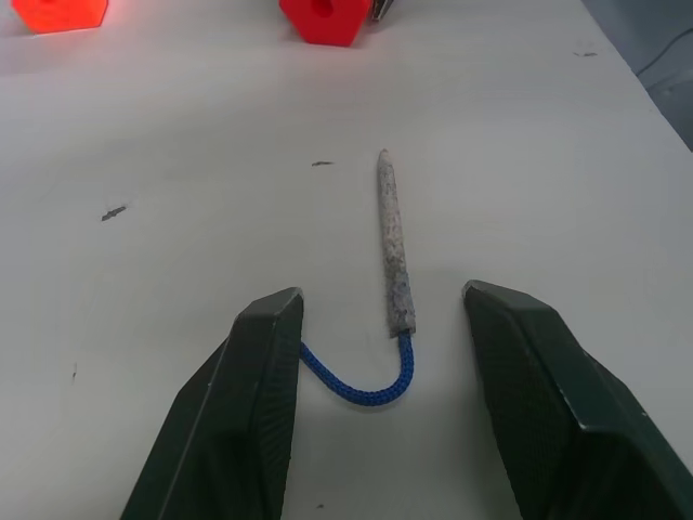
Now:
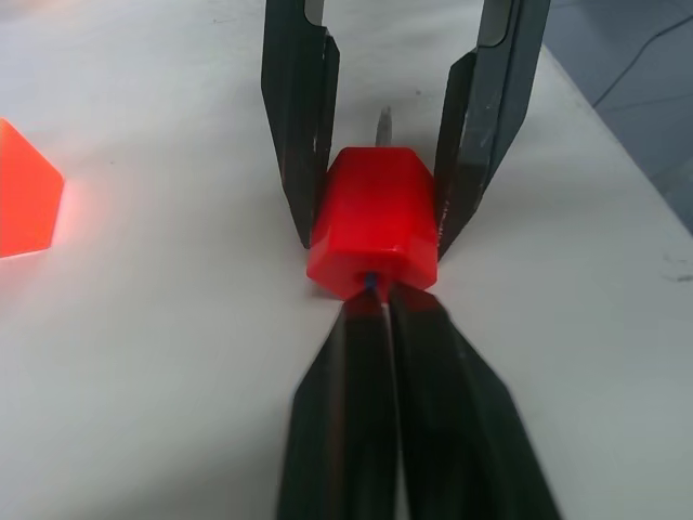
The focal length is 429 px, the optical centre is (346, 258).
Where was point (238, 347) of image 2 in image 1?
[229, 73]
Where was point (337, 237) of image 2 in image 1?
out of view
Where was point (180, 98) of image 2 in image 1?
out of view
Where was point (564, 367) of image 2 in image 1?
[465, 87]
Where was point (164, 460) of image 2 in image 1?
[168, 131]
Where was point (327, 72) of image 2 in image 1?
out of view
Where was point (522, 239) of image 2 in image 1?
[451, 19]
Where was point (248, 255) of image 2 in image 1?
[244, 25]
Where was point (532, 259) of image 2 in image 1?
[455, 30]
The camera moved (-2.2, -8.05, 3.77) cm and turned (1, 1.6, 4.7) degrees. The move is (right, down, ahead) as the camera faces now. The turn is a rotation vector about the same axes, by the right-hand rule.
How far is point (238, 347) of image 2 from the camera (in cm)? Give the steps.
Same point in image 1: (229, 73)
Lens distortion: small
Corrected for the turn = (229, 73) rotated by (-1, -1.6, -4.7) degrees = (202, 91)
Parallax in y = 91 − 347 = -256 px
Pixels from centre = 91 − 258 = -167 px
Depth = (focal length × move down − pixels from centre × move ahead) / parallax = (429 × (-8.05) − (-167) × 3.77) / (-256) = (-3453.45 − (-629.59)) / (-256) = -2823.86 / (-256) = 11.0 cm
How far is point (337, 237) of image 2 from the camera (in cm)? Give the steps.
Same point in image 1: out of view, so can't triangulate
Depth ≈ 9.2 cm
